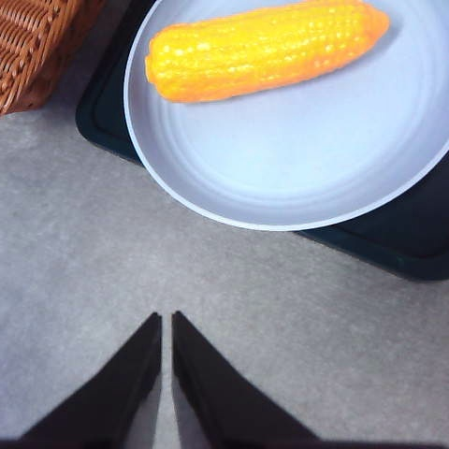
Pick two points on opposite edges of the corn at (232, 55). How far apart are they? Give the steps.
Real span ≈ 13.8 cm
Endpoints: (146, 71), (388, 27)
Span in pixels = √((388 − 146)² + (71 − 27)²) = 246 px
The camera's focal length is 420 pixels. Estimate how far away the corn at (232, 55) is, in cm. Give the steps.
Distance from the camera = focal length × real span / span in pixels = 420 × 13.8 / 246 = 23.6 cm
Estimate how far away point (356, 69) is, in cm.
25.4
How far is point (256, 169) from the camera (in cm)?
26.2
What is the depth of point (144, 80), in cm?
27.7
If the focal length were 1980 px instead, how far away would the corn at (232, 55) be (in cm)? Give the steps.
Distance from the camera = focal length × real span / span in pixels = 1980 × 13.8 / 246 = 111.1 cm
